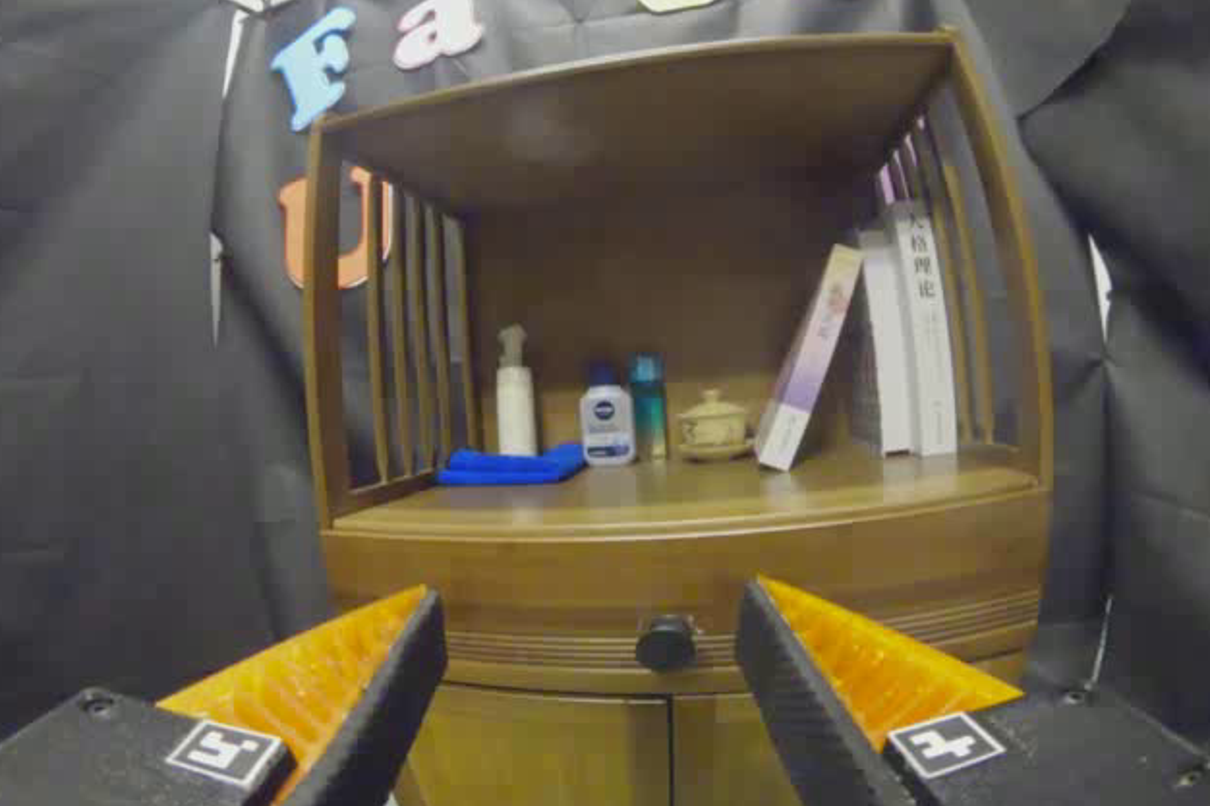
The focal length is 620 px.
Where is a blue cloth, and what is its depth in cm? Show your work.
Pixel: (474, 468)
Opposite edges: (439, 470), (581, 462)
Span in pixels = √((581 − 439)² + (470 − 462)²) = 142 px
Real span ≈ 15.3 cm
Distance = focal length × real span ÷ span in pixels = 620 × 15.3 ÷ 142 = 66.8 cm
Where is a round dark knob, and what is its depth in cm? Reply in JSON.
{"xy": [663, 648], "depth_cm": 33.2}
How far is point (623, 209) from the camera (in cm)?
77.4
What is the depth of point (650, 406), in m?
0.723
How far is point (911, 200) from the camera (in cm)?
56.0
